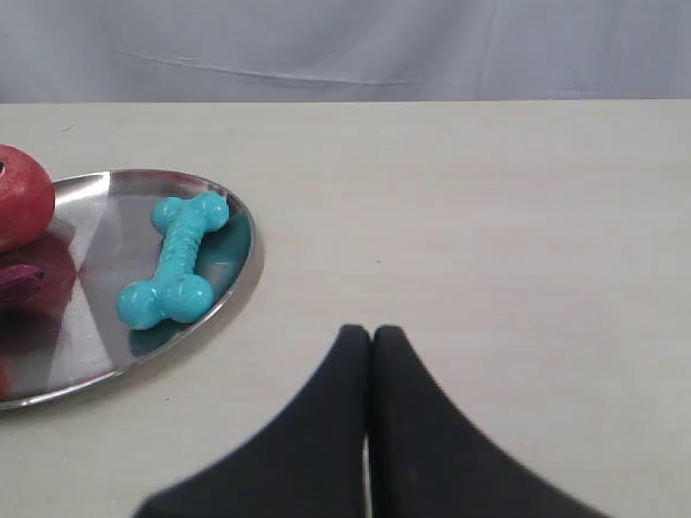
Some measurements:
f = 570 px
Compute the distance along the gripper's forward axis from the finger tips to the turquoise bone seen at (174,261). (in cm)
26.4 centimeters
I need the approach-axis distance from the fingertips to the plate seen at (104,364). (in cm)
20.0 centimeters
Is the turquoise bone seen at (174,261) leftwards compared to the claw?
yep
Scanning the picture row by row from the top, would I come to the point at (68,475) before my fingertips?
nope
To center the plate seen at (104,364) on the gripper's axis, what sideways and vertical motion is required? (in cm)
15.3 centimeters to the left, 12.9 centimeters down
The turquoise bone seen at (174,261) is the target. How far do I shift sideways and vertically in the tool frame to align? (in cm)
12.5 centimeters to the left, 9.0 centimeters down
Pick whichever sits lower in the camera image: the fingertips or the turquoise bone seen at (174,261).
the fingertips
